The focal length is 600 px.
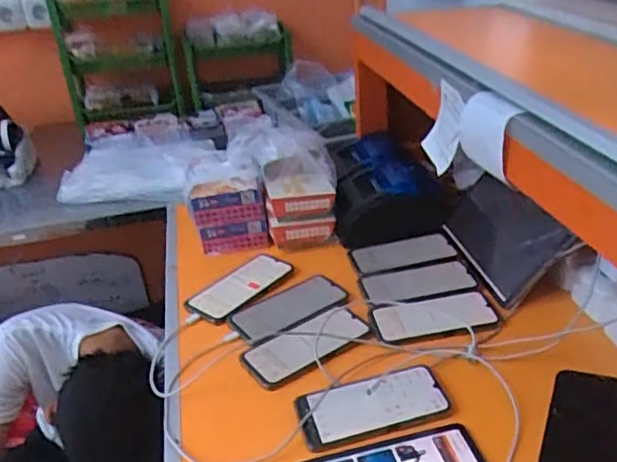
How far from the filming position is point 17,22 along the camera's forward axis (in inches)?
57.35

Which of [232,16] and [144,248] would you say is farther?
[144,248]

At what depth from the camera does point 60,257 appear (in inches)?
74.78

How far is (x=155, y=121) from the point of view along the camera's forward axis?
4.918ft

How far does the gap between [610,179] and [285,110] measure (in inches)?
40.30

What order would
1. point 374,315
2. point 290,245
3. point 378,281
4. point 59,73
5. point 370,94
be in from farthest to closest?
1. point 59,73
2. point 370,94
3. point 290,245
4. point 378,281
5. point 374,315

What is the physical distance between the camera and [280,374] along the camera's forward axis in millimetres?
739

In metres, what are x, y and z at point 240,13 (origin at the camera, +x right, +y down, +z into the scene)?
(-0.160, -0.516, 1.442)

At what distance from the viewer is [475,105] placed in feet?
2.07

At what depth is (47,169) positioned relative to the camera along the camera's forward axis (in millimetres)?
1533

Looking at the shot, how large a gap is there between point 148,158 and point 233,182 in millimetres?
406

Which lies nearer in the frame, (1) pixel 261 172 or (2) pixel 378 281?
(2) pixel 378 281

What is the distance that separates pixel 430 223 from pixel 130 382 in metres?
0.55

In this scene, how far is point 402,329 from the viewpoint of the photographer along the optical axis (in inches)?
31.05

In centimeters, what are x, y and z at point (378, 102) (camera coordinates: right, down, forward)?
(13.5, -24.9, 115.8)

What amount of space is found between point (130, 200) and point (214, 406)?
617 mm

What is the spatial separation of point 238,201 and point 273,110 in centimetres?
50.5

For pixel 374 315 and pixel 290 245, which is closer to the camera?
pixel 374 315

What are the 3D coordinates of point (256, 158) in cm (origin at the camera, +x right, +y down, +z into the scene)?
(-8.8, -12.4, 103.8)

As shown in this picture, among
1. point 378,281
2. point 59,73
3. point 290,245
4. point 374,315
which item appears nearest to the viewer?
point 374,315

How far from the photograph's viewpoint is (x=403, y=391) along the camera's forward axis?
27.09 inches

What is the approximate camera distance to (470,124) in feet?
2.12

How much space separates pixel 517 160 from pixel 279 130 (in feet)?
1.72
